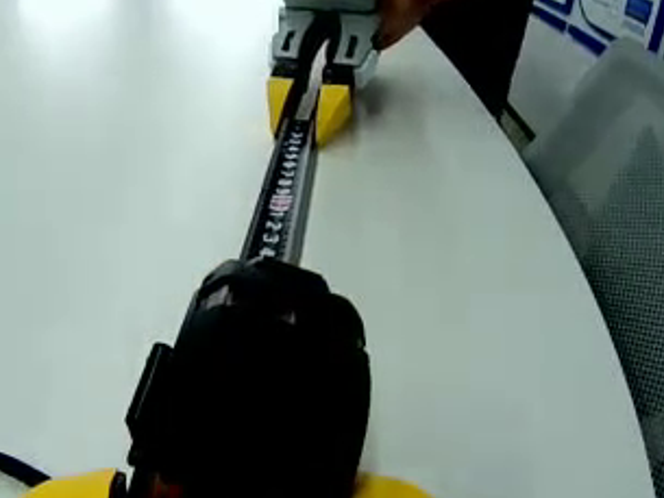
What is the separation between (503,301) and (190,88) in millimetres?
308

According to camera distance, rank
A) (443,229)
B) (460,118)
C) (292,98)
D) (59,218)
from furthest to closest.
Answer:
1. (460,118)
2. (292,98)
3. (443,229)
4. (59,218)

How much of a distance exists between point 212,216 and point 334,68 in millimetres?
164

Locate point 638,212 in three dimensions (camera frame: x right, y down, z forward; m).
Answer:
(0.221, -0.028, 0.273)

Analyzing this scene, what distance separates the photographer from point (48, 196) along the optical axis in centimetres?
23.3

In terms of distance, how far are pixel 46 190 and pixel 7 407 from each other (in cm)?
14.9

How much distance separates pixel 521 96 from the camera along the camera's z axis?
2.313m

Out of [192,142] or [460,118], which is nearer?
[192,142]

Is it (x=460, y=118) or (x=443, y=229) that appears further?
(x=460, y=118)

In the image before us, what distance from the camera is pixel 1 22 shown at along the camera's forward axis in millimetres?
529

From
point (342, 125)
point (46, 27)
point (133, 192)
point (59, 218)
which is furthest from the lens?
point (46, 27)

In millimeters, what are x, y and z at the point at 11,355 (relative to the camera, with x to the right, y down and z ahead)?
(-132, 45, 154)

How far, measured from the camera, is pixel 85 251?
0.207 m

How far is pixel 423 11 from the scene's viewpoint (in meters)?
0.415

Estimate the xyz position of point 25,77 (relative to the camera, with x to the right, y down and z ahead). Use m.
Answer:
(-0.298, -0.180, 0.362)

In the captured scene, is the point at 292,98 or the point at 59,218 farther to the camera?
the point at 292,98

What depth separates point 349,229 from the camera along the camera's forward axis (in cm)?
26.0

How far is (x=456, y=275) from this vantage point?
0.819ft

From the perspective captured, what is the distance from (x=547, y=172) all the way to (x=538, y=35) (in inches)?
87.64

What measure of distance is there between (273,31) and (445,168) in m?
0.356

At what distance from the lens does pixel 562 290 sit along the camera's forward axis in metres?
0.261

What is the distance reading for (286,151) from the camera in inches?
11.45

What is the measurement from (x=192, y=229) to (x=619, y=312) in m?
0.281
